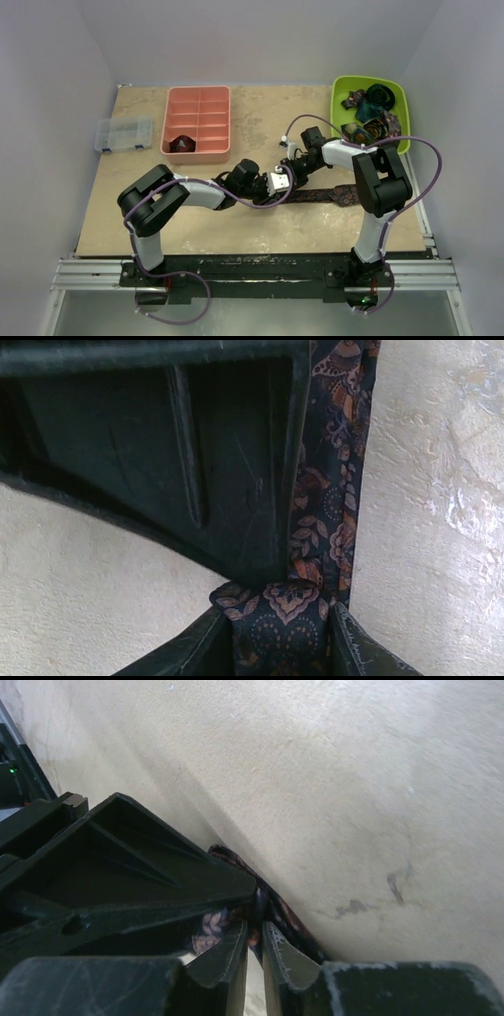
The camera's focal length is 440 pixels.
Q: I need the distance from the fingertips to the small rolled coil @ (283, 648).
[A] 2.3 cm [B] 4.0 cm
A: [A] 2.3 cm
